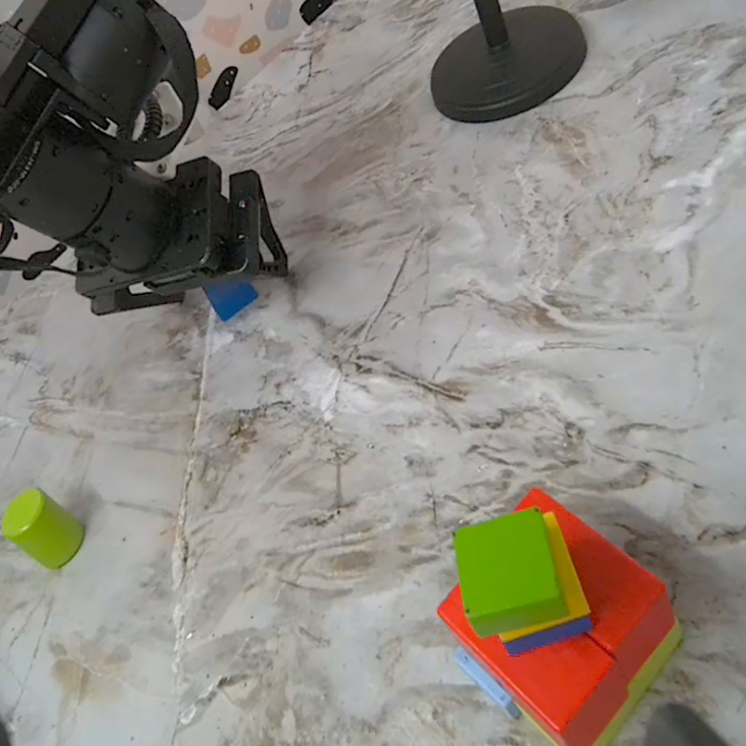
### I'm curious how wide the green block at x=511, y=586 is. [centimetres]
3 cm

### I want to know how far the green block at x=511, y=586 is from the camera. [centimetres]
24 cm, roughly.

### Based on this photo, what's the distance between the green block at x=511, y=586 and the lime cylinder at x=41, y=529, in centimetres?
Looks like 30 cm.

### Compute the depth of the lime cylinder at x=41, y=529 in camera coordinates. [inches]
Close to 17 in.

